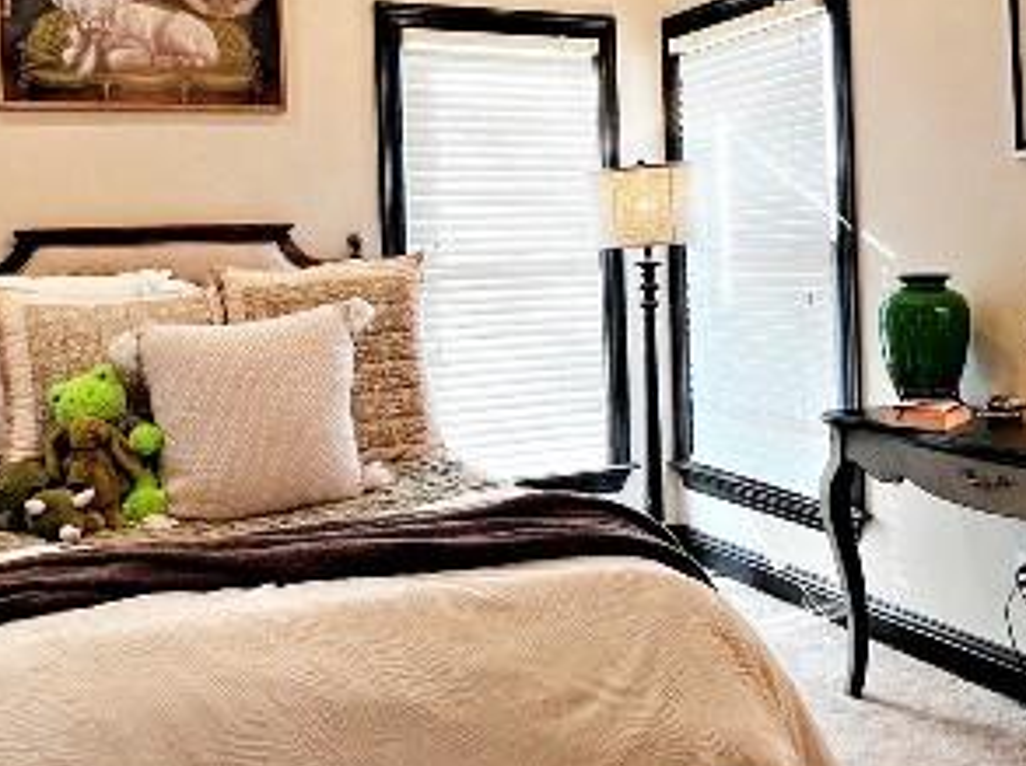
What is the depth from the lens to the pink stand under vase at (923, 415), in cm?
317.3
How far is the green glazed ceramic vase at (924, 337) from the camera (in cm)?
334.8
